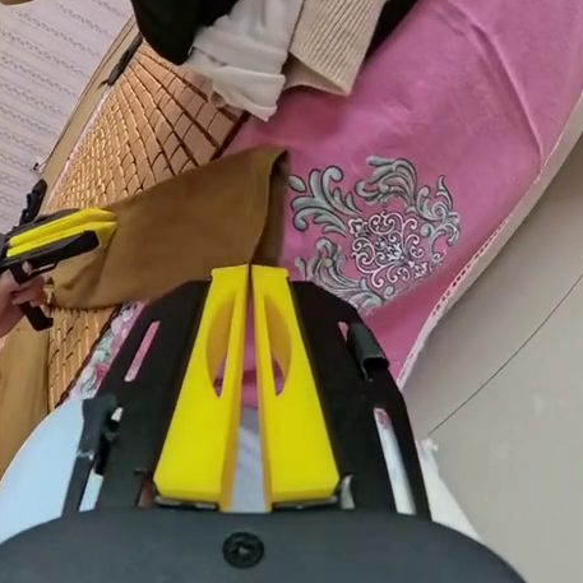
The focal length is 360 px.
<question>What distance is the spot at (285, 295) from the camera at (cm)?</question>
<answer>about 10.5 centimeters</answer>
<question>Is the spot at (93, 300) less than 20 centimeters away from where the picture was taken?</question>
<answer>no</answer>
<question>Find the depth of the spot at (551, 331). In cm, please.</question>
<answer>about 55.0 centimeters</answer>
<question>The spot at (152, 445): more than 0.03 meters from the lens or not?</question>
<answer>yes</answer>
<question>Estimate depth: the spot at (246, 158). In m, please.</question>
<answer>about 0.250 meters</answer>
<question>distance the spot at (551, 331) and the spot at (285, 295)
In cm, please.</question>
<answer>about 65.0 centimeters</answer>
